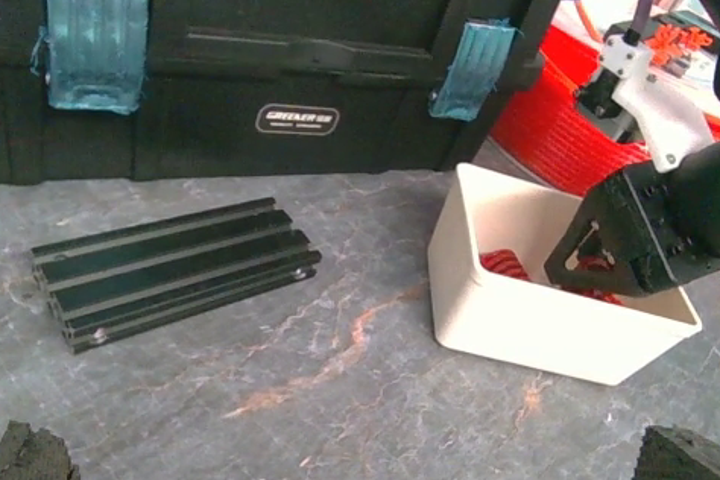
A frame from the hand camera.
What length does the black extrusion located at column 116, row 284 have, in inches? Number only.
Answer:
5.8
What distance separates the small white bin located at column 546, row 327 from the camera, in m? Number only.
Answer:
0.350
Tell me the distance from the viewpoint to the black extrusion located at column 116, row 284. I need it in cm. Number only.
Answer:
30.4
